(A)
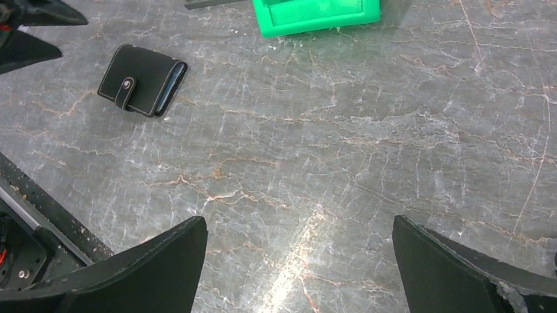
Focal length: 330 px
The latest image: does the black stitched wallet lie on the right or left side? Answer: Left
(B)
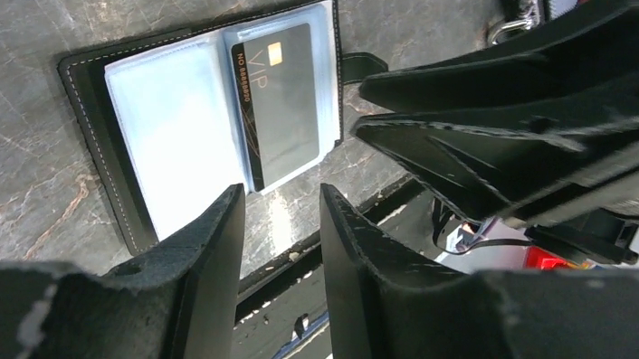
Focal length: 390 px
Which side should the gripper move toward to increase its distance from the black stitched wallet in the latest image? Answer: Right
